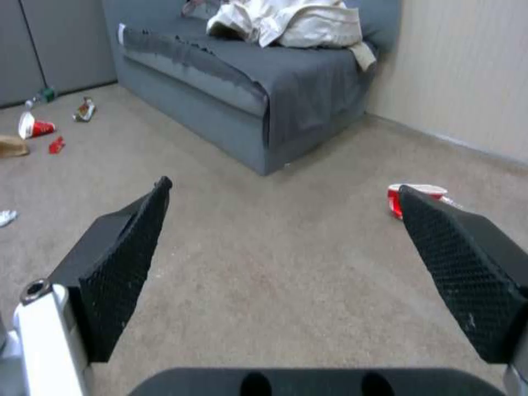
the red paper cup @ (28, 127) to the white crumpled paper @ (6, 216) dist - 53.1 cm.
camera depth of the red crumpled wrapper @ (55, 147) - 110.4 cm.
